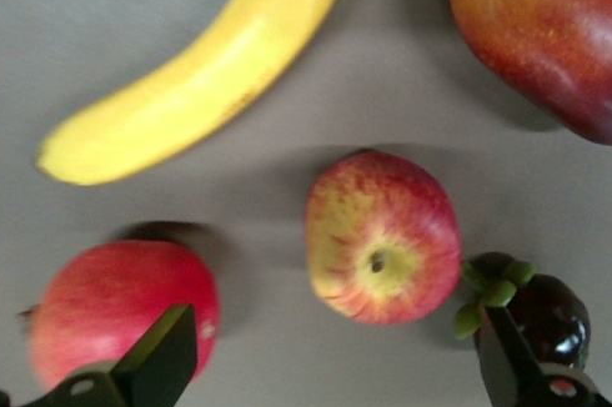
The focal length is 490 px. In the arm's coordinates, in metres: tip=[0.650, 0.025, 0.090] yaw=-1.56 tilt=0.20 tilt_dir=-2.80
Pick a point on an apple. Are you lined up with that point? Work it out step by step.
Apple: pixel (382, 237)
Where the gripper would land: (337, 281)
Error right in the image ≈ 0.018 m
Error up in the image ≈ 0.017 m
Image right, in the arm's axes = (cos(yaw), sin(yaw)) = (cos(-1.56), sin(-1.56)) = (0.011, -1.000)
Image up, in the arm's axes = (-sin(yaw), cos(yaw)) = (1.000, 0.011)
Move = error right · image right + error up · image up = 0.018 · (0.011, -1.000) + 0.017 · (1.000, 0.011) = (0.017, -0.018) m
New position = tip + move = (0.650, 0.025) + (0.017, -0.018) = (0.667, 0.007) m
Length of the move = √(0.017² + (-0.018)²) = 0.025 m
Lined up (within 0.02 m)? 0.025 ≥ 0.02, so no
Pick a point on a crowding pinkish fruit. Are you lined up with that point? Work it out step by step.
Crowding pinkish fruit: pixel (115, 305)
Where the gripper would land: (337, 281)
Error right in the image ≈ -0.091 m
Error up in the image ≈ -0.009 m
Image right, in the arm's axes = (cos(yaw), sin(yaw)) = (cos(-1.56), sin(-1.56)) = (0.011, -1.000)
Image up, in the arm's axes = (-sin(yaw), cos(yaw)) = (1.000, 0.011)
Move = error right · image right + error up · image up = -0.091 · (0.011, -1.000) + (-0.009) · (1.000, 0.011) = (-0.010, 0.091) m
New position = tip + move = (0.650, 0.025) + (-0.010, 0.091) = (0.640, 0.116) m
Length of the move = √((-0.010)² + 0.091²) = 0.092 m
Lined up (within 0.02 m)? 0.092 ≥ 0.02, so no
